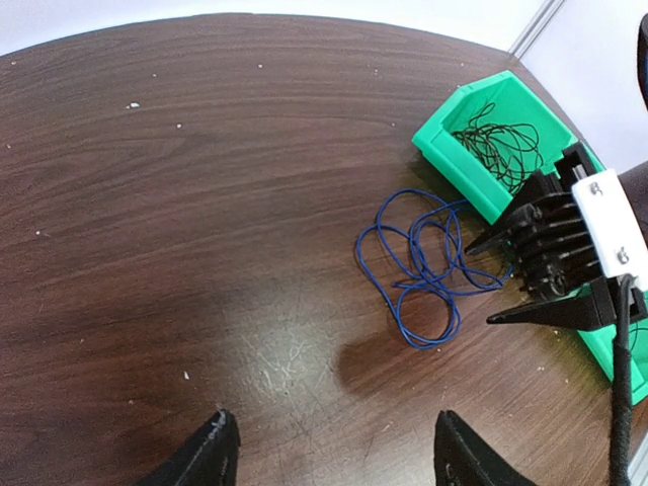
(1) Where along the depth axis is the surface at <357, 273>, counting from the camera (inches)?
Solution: 9.6in
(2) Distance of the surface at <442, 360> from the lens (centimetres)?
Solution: 23.2cm
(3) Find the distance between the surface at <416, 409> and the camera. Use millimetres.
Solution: 210mm
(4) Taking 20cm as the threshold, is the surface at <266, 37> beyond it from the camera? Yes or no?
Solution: yes
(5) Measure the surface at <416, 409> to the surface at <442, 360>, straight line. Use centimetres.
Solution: 4.2cm
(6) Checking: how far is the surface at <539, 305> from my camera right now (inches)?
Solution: 6.9in
